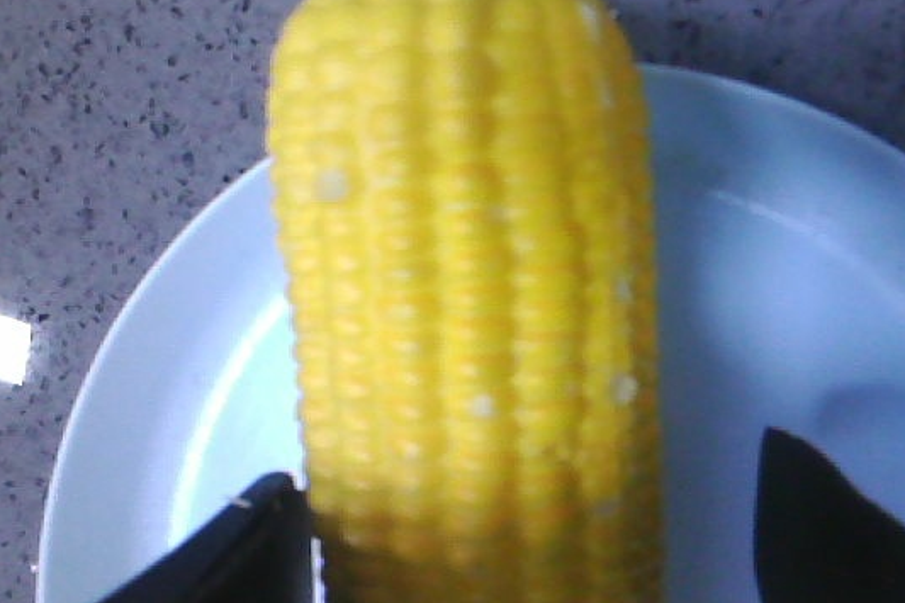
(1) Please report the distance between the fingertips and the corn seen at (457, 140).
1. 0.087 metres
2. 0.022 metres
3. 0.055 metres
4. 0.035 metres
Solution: 3
